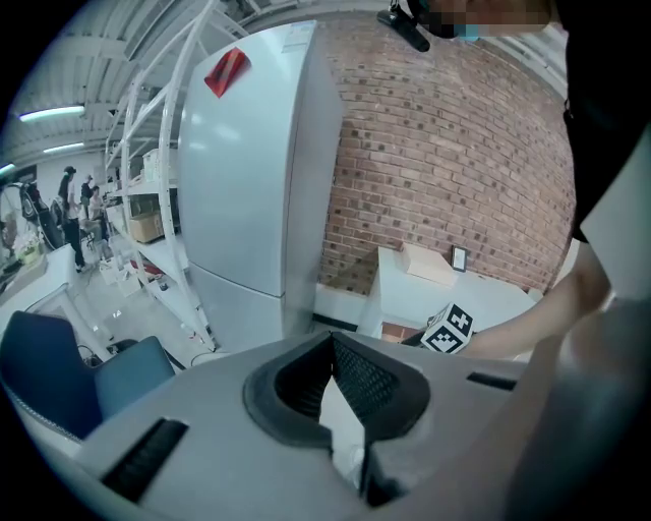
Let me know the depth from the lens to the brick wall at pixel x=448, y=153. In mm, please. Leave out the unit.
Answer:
625
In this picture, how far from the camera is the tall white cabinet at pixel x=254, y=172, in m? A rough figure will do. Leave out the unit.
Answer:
0.34
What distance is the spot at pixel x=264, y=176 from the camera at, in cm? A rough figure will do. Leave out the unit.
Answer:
34
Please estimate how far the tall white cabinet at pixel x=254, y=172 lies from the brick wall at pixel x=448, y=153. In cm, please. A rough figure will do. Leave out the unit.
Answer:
98
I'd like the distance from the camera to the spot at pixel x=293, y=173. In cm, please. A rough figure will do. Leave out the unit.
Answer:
37
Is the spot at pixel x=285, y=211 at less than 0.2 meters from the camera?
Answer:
No.
